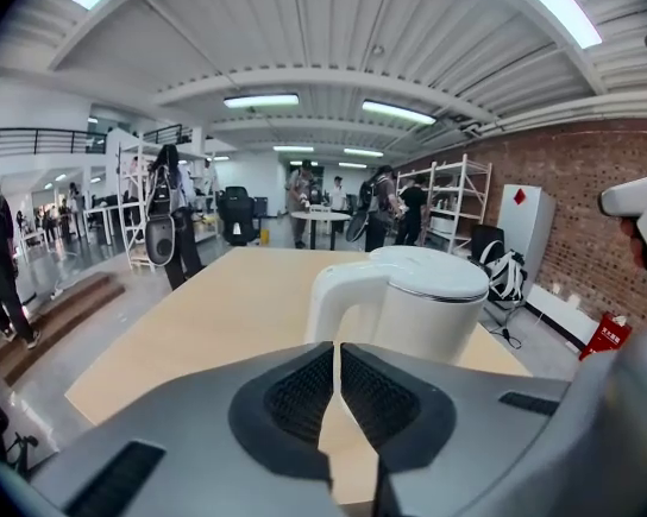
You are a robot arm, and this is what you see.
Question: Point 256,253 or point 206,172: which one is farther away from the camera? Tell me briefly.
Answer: point 206,172

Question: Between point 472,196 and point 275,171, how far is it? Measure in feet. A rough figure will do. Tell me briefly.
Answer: Just about 17 feet.

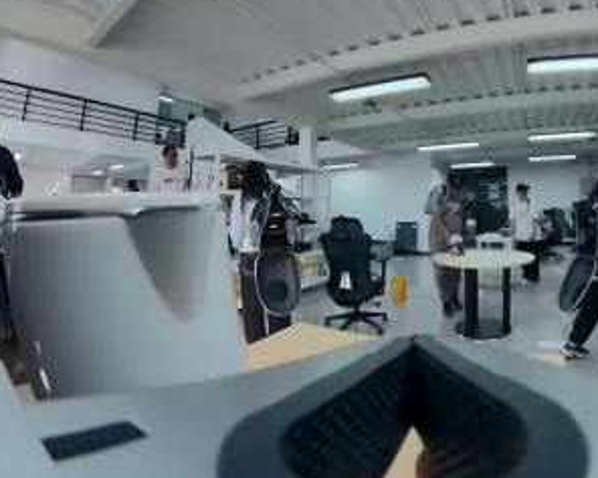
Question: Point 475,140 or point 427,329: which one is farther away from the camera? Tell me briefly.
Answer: point 475,140

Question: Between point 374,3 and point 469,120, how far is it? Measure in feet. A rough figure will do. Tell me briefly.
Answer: Just about 11 feet.

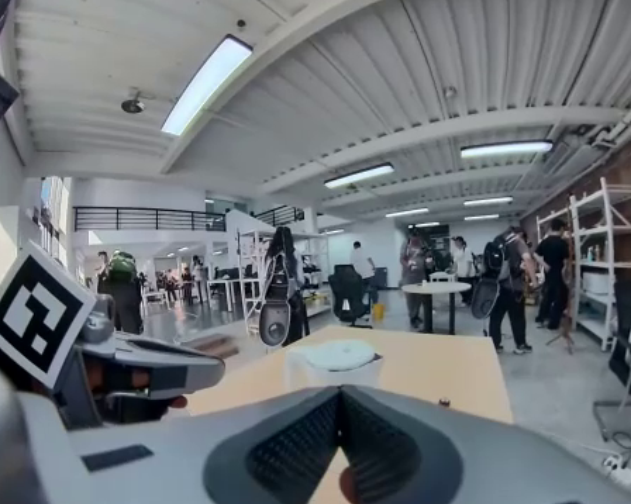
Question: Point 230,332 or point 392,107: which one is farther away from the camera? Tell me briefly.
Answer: point 230,332

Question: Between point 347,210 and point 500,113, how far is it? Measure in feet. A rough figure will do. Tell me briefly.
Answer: Just about 13 feet.

